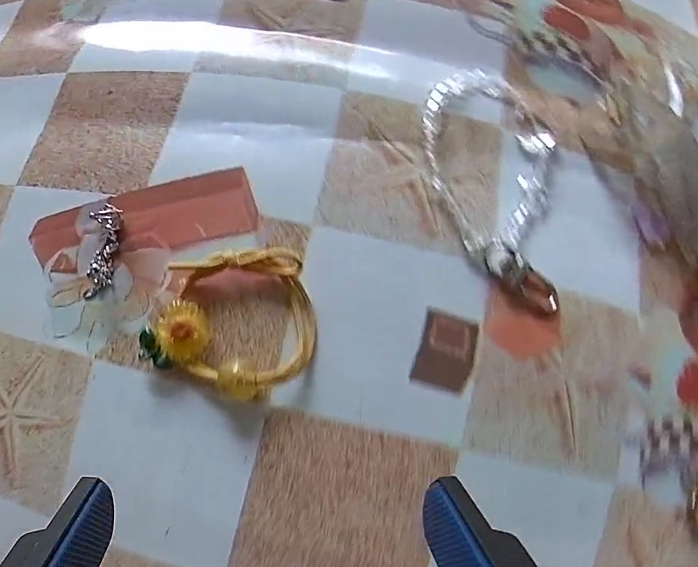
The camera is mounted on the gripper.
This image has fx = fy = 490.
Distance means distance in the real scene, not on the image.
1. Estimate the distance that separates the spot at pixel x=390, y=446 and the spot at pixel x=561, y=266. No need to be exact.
~9cm
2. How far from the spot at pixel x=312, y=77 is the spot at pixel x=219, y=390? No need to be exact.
It's about 13cm.
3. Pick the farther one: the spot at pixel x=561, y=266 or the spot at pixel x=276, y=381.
The spot at pixel x=561, y=266.
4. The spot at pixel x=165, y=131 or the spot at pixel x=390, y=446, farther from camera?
The farther one is the spot at pixel x=165, y=131.
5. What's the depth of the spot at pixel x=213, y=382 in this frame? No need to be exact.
It's 16cm away.
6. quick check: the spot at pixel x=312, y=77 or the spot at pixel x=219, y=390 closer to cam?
Should be the spot at pixel x=219, y=390.
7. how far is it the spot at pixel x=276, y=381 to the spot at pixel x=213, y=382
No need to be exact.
2cm or so.
